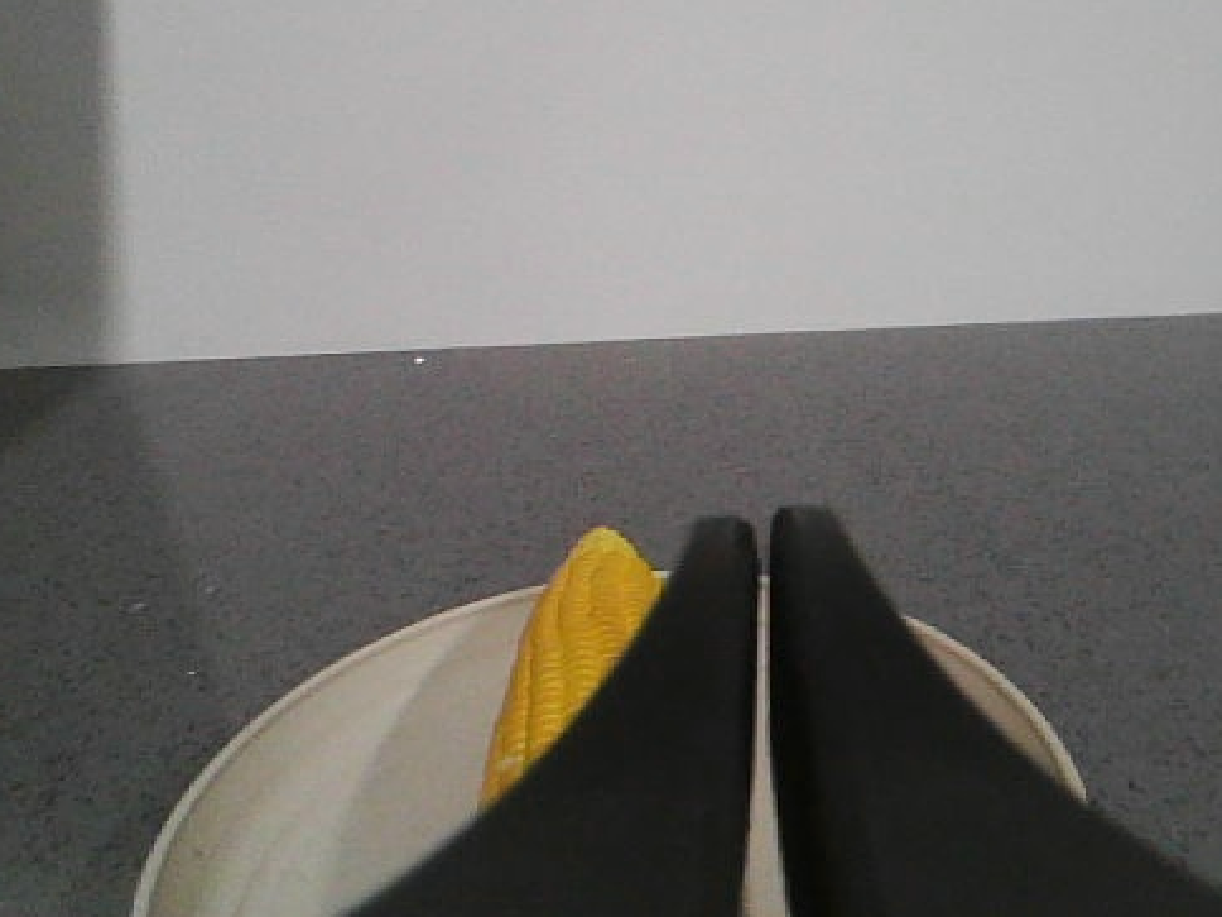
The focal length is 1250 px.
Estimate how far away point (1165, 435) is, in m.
0.538
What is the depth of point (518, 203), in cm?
66.2
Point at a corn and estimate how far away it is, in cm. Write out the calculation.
Position in the image: (566, 653)
Edge pixels: (482, 778), (632, 547)
Apparent span = √((632 - 482)² + (778 - 547)²) = 275 px
True span ≈ 6.7 cm
Distance = focal length · true span / apparent span = 1250 · 6.7 / 275 = 30.5 cm
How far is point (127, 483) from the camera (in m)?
0.512
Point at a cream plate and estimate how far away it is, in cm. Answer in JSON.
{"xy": [281, 776], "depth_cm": 30.0}
